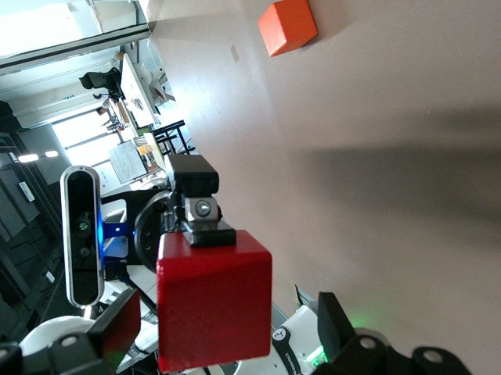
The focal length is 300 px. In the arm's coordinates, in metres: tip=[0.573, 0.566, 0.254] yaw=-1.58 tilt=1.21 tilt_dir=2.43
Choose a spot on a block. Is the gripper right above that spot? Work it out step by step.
Block: pixel (211, 305)
Where the gripper would land: (232, 298)
Gap right in the image ≈ -0.004 m
Gap up in the image ≈ 0.000 m
Image right, in the arm's axes = (cos(yaw), sin(yaw)) = (cos(-1.58), sin(-1.58)) = (-0.009, -1.000)
Image up, in the arm's axes = (-sin(yaw), cos(yaw)) = (1.000, -0.009)
Move = gap right * image right + gap up * image up = -0.004 * (-0.009, -1.000) + 0.000 * (1.000, -0.009) = (0.000, 0.004) m
New position = tip + move = (0.573, 0.566) + (0.000, 0.004) = (0.573, 0.570) m
Length of the move = sqrt(0.000^2 + 0.004^2) = 0.004 m
Lined up (within 0.02 m)? 0.004 < 0.02, so yes
